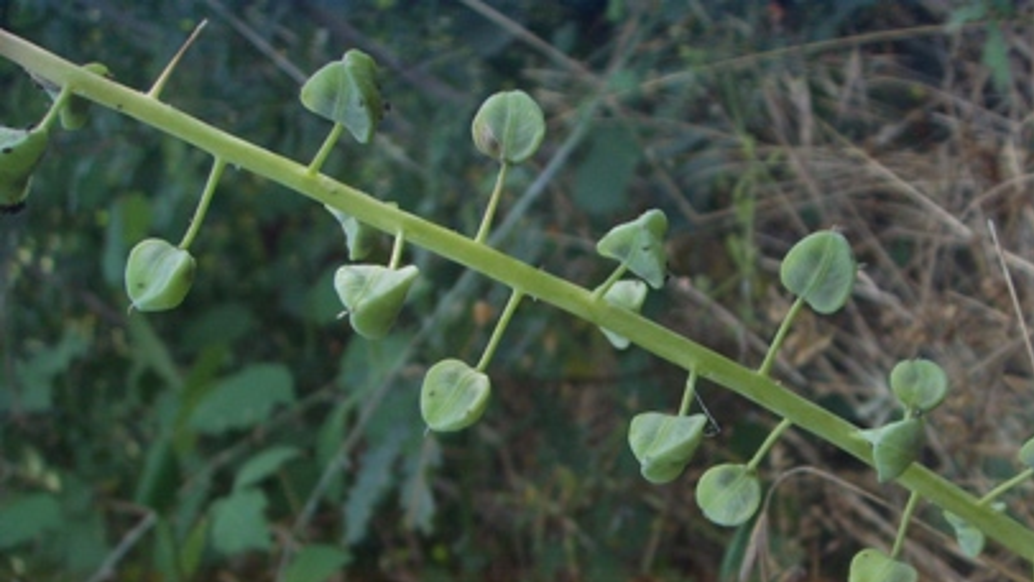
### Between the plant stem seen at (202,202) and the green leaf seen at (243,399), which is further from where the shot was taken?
The green leaf

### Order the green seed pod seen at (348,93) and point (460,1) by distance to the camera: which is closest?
The green seed pod seen at (348,93)

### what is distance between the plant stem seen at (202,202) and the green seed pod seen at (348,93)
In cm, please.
Approx. 3.1 cm

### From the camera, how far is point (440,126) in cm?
Approx. 58.0 cm

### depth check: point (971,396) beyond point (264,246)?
No

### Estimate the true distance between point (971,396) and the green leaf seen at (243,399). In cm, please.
Approx. 21.7 cm

